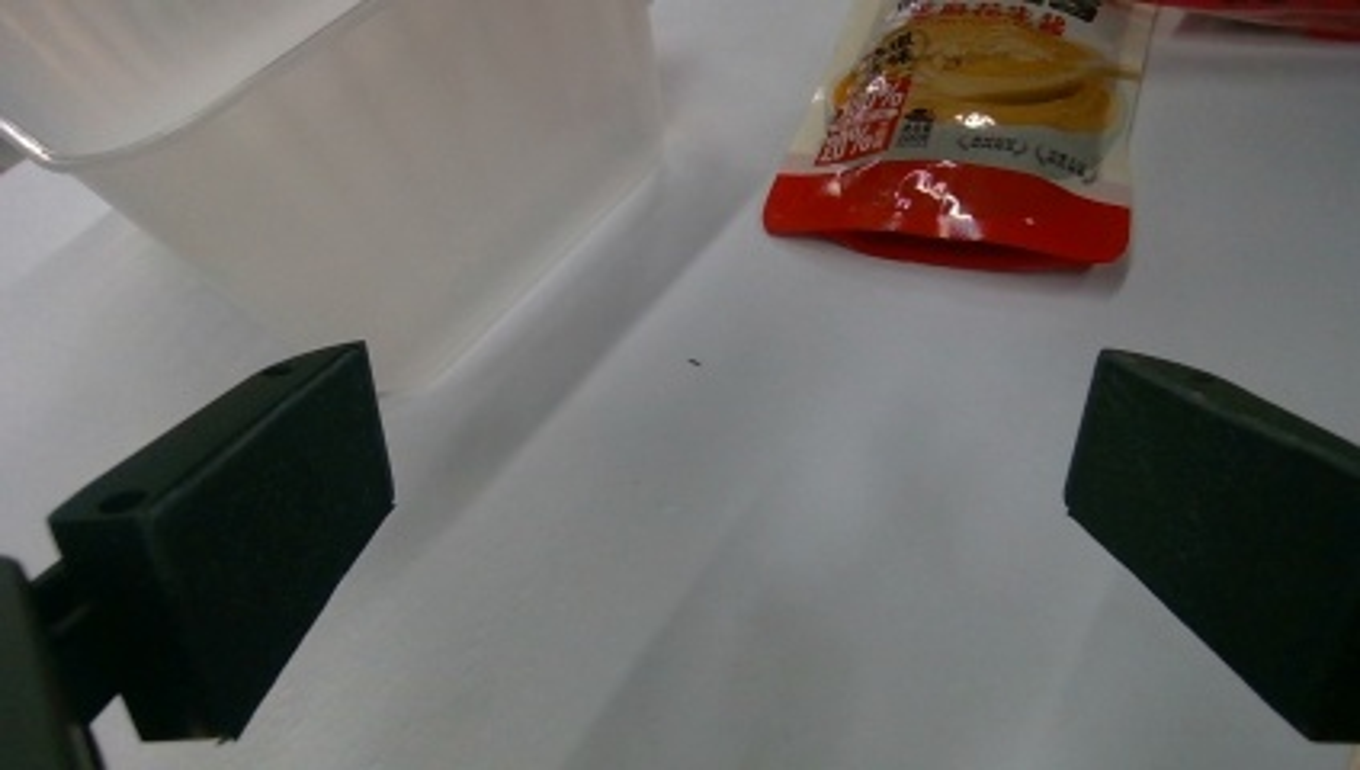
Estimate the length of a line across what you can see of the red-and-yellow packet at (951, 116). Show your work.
True span ≈ 9.0 cm
Edges: (813, 100), (1128, 137)
Apparent span = sqrt((1128 - 813)^2 + (137 - 100)^2) = 317 px
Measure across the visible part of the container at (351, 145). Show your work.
True span ≈ 13.5 cm
Edges: (97, 195), (630, 195)
Apparent span = 630 - 97 = 533 px
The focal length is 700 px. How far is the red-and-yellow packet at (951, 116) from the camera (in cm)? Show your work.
Distance = focal length * true span / apparent span = 700 * 9.0 / 317 = 19.9 cm
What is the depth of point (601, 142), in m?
0.202
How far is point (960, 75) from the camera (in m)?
0.195
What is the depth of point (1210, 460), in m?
0.068
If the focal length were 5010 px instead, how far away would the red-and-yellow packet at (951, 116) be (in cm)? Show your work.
Distance = focal length * true span / apparent span = 5010 * 9.0 / 317 = 142.2 cm
